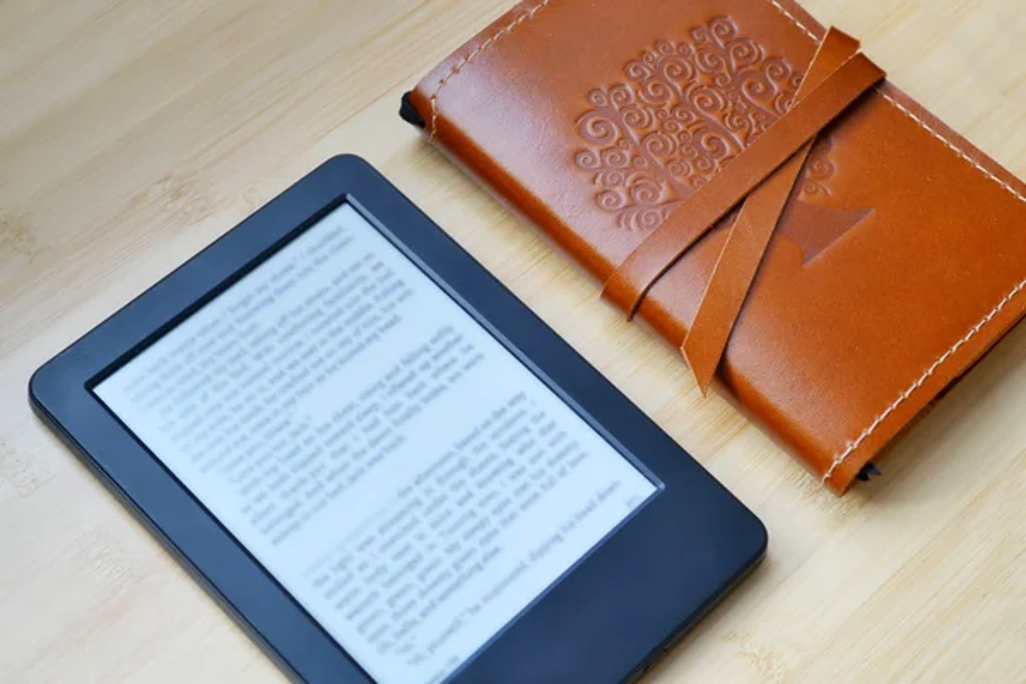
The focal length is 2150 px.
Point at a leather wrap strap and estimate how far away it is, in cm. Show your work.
Position in the image: (756, 214)
Edge pixels: (630, 317), (855, 43)
Size in pixels = sqrt((855 - 630)**2 + (317 - 43)**2) = 355 px
Actual size ~ 10.4 cm
Depth = focal length * actual size / size in pixels = 2150 * 10.4 / 355 = 63.0 cm
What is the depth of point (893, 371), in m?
0.61
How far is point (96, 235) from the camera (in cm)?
64.7
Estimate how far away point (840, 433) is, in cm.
60.5
